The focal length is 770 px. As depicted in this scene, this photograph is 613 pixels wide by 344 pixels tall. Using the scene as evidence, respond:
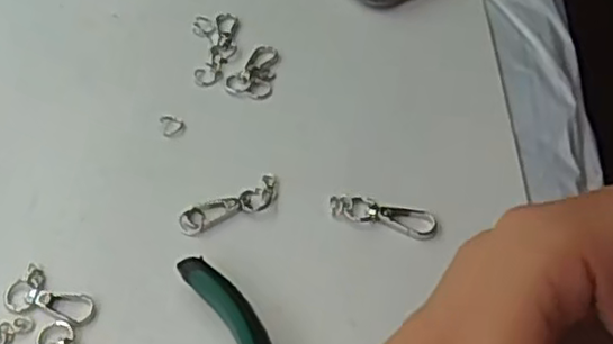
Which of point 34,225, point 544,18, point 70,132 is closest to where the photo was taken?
point 34,225

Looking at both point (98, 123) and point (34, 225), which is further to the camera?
point (98, 123)

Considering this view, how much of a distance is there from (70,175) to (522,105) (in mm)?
223

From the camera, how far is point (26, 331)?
0.30 metres

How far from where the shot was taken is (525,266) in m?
0.18

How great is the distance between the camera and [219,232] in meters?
0.34

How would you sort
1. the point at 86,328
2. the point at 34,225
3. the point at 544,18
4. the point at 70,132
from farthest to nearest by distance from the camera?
the point at 544,18, the point at 70,132, the point at 34,225, the point at 86,328

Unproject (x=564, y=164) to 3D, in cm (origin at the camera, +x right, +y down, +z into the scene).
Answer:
(11.6, -0.4, 36.5)

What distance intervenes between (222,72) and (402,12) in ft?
0.36

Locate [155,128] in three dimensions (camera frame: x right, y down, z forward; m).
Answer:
(-0.076, -0.022, 0.380)

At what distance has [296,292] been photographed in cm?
32.1

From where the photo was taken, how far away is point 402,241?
0.34m

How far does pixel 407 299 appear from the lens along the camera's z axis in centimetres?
31.8

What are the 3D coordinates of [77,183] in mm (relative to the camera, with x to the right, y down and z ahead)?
(-109, 6, 356)

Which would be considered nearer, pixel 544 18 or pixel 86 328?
pixel 86 328

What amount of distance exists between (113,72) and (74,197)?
91mm

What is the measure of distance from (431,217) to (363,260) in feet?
0.12

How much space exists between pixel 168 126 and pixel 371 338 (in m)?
0.15

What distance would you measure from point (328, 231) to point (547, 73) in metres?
0.15

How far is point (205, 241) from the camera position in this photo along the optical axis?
335 mm

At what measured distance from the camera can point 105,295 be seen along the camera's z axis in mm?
317

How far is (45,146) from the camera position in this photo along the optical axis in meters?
0.37
